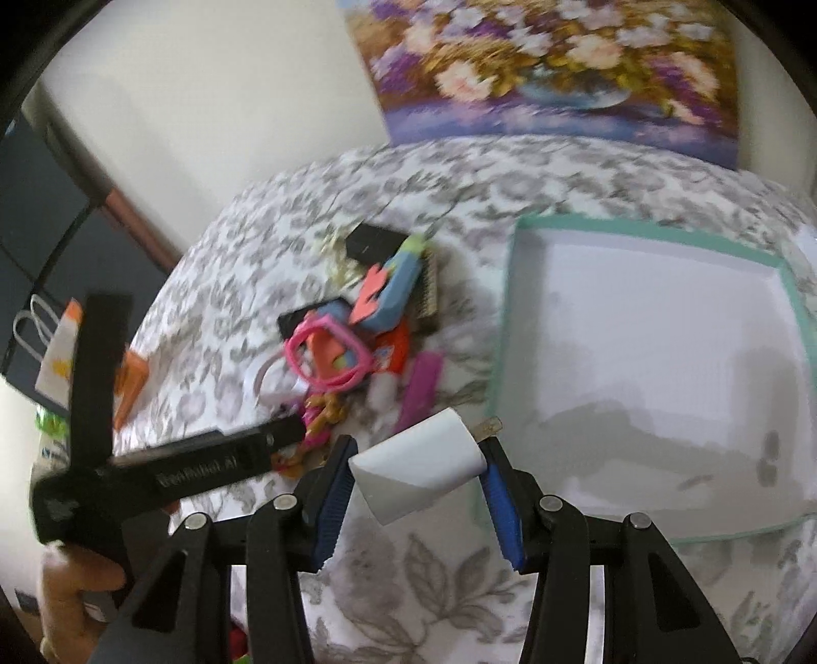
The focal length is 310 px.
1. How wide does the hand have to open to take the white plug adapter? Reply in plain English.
From the image, the width of the white plug adapter is estimated at 1.0 in.
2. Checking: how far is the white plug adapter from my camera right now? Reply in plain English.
Seen from the camera, the white plug adapter lies at a depth of 3.9 in.
